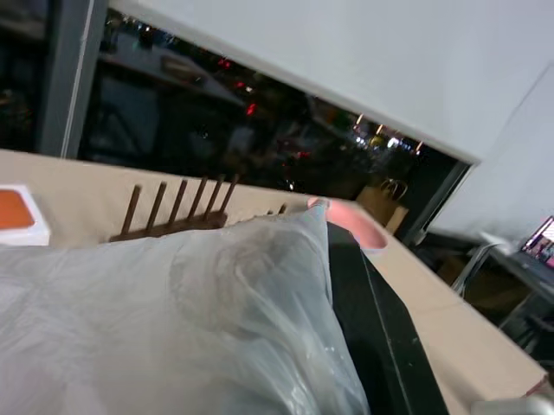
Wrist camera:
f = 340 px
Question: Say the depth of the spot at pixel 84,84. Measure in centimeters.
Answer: 66.2 centimeters or so.

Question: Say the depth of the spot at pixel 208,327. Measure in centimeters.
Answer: 8.2 centimeters or so.

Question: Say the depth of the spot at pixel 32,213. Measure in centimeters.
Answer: 36.6 centimeters or so.

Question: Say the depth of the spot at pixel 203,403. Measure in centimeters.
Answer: 6.7 centimeters or so.

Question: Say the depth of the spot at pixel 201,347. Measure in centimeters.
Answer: 7.9 centimeters or so.

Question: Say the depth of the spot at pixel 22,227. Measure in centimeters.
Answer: 34.3 centimeters or so.

